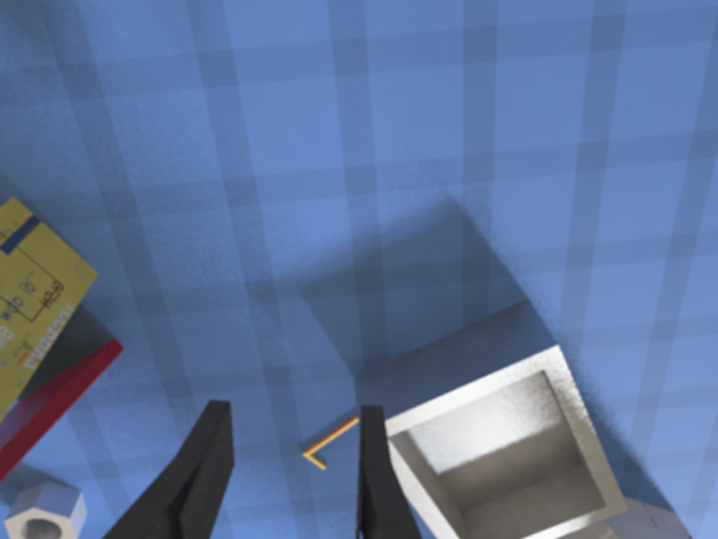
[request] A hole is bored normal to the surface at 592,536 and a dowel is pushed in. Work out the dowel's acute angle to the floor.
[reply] Roughly 32°
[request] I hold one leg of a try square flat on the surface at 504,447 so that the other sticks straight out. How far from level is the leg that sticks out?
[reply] Roughly 90°
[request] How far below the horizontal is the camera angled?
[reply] Roughly 59°
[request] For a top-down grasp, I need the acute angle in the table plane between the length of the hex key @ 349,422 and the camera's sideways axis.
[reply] Roughly 40°
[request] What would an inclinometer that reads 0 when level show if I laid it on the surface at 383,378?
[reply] Roughly 90°
